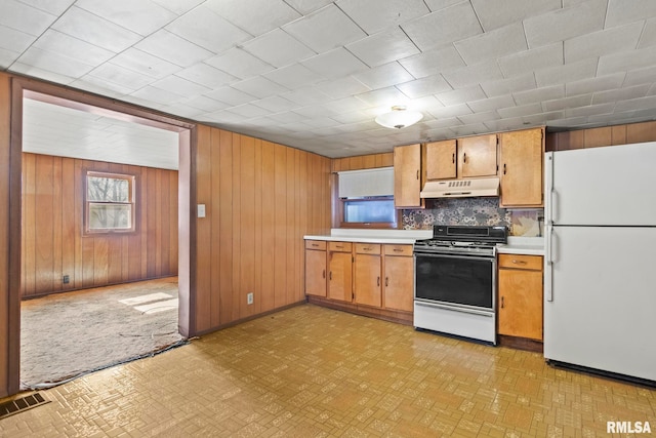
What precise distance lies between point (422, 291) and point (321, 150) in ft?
7.94

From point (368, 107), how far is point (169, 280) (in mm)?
5403

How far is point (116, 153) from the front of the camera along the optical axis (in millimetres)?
5172

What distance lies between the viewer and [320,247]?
4668 mm

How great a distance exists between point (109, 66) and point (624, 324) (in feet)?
13.6

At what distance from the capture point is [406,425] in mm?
2010

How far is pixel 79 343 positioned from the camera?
10.9 feet

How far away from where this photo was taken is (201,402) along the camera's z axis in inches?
88.9

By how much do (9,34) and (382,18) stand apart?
203 centimetres

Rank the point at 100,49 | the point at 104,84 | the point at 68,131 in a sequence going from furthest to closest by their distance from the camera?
the point at 68,131 > the point at 104,84 > the point at 100,49

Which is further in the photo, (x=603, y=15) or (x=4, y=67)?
(x=4, y=67)

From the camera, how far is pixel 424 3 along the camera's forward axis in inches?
61.5

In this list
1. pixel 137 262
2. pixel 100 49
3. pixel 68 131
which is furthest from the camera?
pixel 137 262

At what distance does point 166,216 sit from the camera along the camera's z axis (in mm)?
6785

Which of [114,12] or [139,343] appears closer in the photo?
[114,12]

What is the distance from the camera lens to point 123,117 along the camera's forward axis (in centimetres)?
299

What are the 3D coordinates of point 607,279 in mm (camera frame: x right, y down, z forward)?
(2191, 474, 2598)

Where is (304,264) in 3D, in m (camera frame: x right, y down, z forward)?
(-0.34, 0.66, 4.86)

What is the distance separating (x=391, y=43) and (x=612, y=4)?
1036 millimetres

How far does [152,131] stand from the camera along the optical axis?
3.99 meters

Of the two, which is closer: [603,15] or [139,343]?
[603,15]

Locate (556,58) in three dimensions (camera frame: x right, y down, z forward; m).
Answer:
(1.42, -1.00, 2.07)

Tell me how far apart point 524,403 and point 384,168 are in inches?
129
